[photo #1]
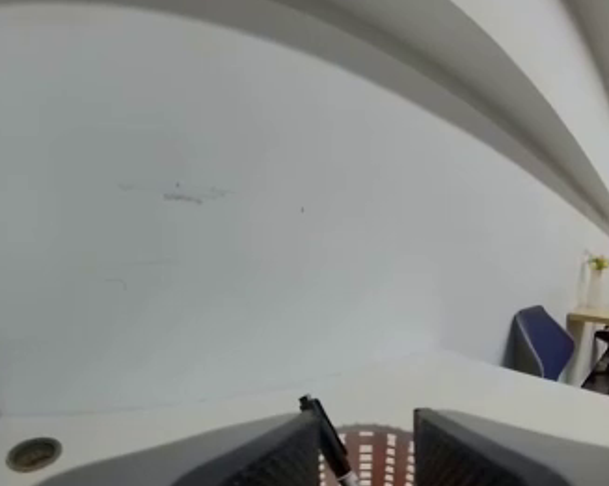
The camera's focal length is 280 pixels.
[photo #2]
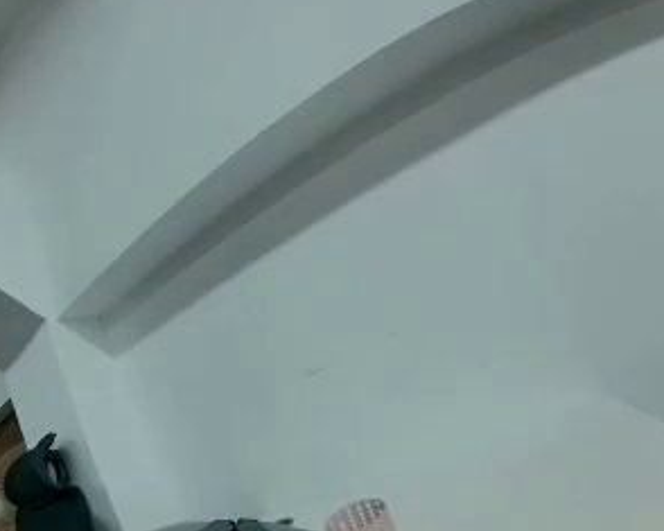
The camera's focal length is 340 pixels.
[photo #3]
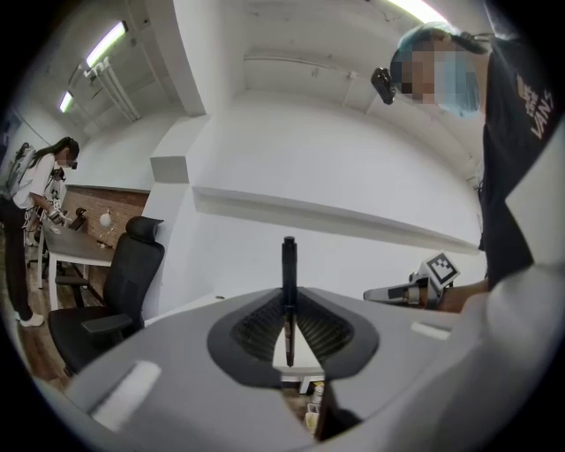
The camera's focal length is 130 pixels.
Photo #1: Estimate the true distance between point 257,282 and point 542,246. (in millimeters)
1112 mm
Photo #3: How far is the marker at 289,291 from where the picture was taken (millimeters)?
101 mm
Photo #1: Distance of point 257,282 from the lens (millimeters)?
415 mm
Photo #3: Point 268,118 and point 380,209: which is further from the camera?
point 268,118
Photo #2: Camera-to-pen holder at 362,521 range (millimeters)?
364 mm
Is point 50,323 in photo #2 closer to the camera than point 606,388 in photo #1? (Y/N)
Y
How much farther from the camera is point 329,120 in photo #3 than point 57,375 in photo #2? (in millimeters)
539 mm
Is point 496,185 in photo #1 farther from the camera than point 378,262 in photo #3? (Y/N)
N
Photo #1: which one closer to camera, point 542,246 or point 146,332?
point 146,332
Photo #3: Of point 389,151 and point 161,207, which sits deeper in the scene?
point 389,151
